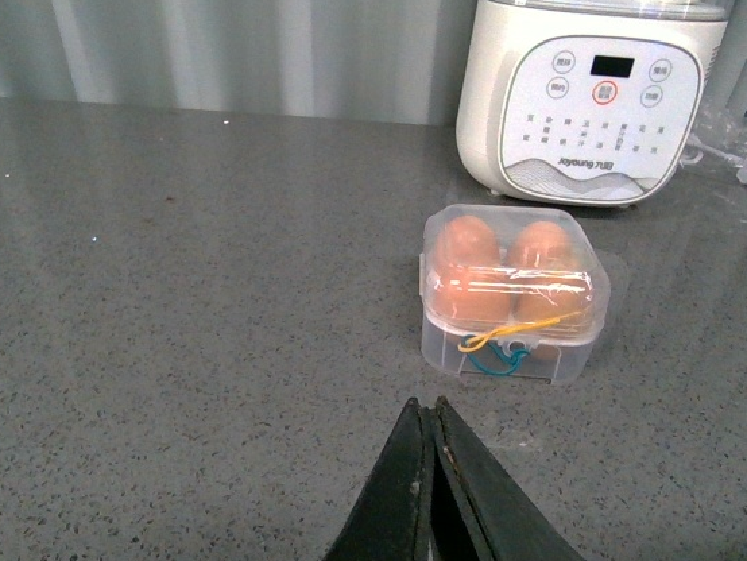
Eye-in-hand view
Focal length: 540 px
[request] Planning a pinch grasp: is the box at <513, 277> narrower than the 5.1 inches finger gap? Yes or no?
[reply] yes
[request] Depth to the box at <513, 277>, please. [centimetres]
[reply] ~28.7 centimetres
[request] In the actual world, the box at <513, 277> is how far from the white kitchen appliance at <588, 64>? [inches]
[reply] ~9.3 inches
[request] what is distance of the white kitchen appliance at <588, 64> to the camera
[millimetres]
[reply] ~418 millimetres
